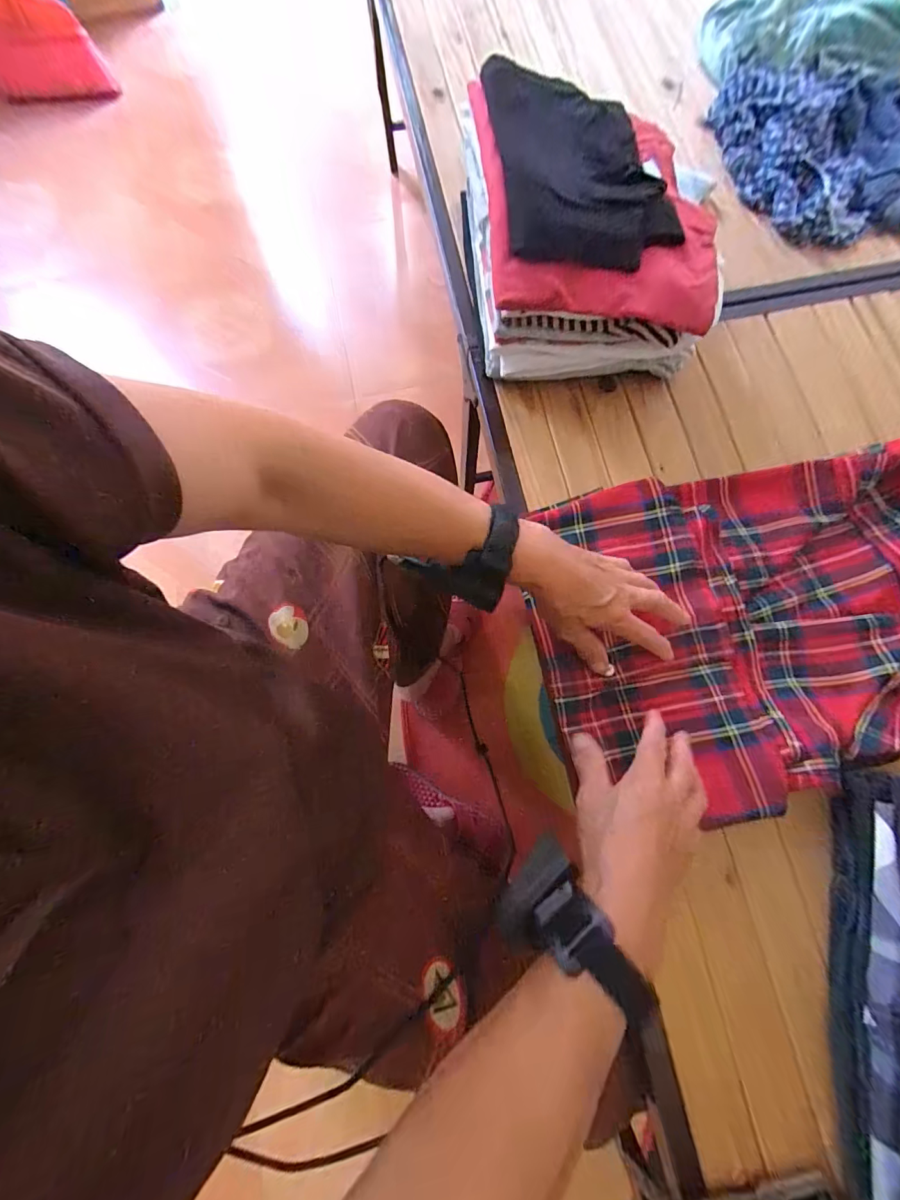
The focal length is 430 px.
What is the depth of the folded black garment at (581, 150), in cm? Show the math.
Edges: (559, 78), (560, 265)
Physical size ≈ 18.3 cm
Size in the image = √((560 − 559)² + (265 − 78)²) = 187 px
Depth = focal length × physical size ÷ size in the image = 430 × 18.3 ÷ 187 = 42.1 cm
